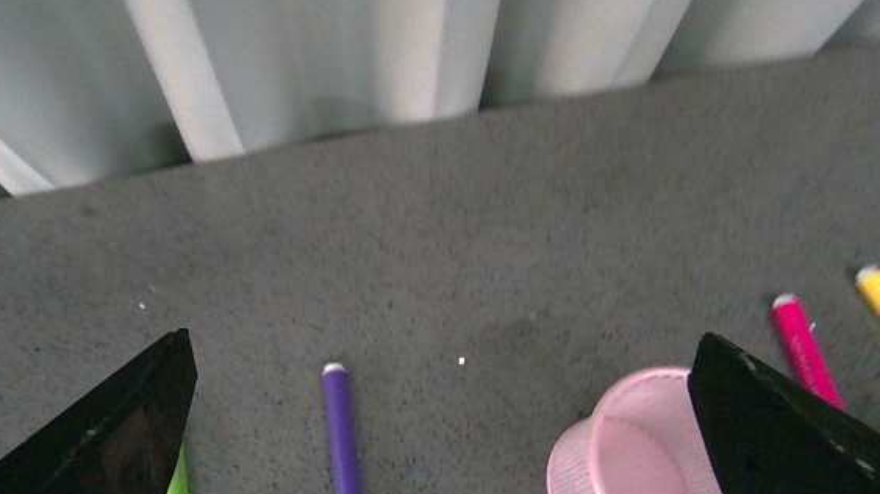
Q1. If I slice the image with a vertical cut through the gripper, which piece, left or right, would not contain the pink pen at column 791, row 319?
A1. left

Q2. Once the photo is flipped top to bottom, which side of the frame holds the pink pen at column 791, row 319, left or right?
A2. right

